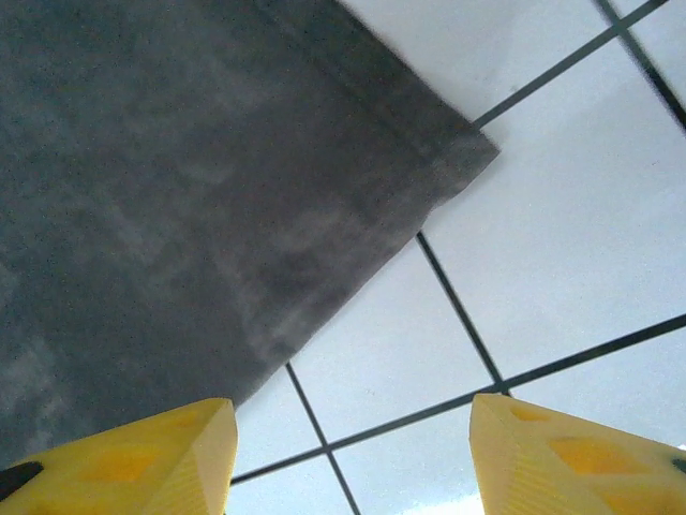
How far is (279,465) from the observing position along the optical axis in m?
0.240

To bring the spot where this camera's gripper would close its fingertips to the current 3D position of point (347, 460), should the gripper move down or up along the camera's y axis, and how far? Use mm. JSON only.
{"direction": "down", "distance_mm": 68}

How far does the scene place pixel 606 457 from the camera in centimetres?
6.8

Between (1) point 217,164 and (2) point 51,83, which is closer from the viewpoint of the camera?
(1) point 217,164

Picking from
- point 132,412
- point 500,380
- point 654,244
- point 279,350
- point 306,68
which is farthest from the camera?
point 132,412

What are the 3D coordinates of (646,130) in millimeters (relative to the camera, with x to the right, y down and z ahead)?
(106, -46, 146)

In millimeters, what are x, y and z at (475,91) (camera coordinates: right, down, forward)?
(54, -70, 172)

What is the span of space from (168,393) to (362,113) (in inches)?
8.39

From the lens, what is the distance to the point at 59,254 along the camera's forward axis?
32.8cm

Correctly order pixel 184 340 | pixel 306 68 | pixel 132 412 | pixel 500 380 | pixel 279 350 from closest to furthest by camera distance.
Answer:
1. pixel 500 380
2. pixel 306 68
3. pixel 279 350
4. pixel 184 340
5. pixel 132 412

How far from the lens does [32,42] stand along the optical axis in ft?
1.043

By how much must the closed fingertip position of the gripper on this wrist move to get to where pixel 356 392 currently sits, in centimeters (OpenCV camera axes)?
(0.5, 3.1, 11.8)

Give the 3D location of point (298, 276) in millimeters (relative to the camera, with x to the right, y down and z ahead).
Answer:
(-23, 7, 221)

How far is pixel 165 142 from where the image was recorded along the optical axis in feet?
0.857

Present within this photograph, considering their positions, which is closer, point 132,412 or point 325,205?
point 325,205

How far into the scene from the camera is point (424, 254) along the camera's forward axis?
7.42 inches

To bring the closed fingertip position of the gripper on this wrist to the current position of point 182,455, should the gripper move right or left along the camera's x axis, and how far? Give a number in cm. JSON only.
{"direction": "left", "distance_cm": 2.7}

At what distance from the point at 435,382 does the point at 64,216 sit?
29.9cm

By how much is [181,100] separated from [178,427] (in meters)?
0.227

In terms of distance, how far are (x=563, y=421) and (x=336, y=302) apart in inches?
5.67

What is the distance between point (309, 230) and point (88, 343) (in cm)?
21.7

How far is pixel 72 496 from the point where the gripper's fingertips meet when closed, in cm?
5.3

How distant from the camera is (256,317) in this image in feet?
0.779

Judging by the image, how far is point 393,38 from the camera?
0.187 metres

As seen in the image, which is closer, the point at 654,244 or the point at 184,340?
the point at 654,244

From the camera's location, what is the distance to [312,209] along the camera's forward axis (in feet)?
0.704

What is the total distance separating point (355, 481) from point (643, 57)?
0.720 feet
